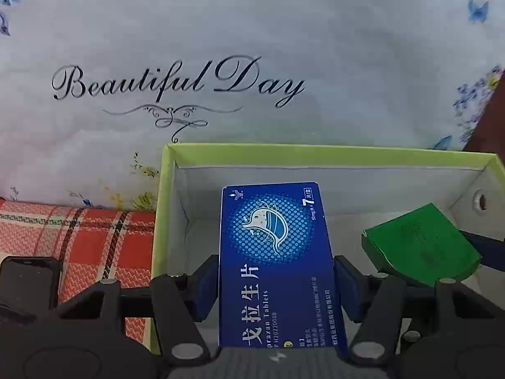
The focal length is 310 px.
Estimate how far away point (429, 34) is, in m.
0.157
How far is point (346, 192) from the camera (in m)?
0.243
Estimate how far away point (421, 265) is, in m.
0.168
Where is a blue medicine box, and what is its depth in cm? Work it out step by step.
Pixel: (277, 286)
Edges: (219, 267), (333, 267)
Apparent size = 333 - 219 = 114 px
Physical size ≈ 5.1 cm
Depth = focal length * physical size / apparent size = 310 * 5.1 / 114 = 13.9 cm
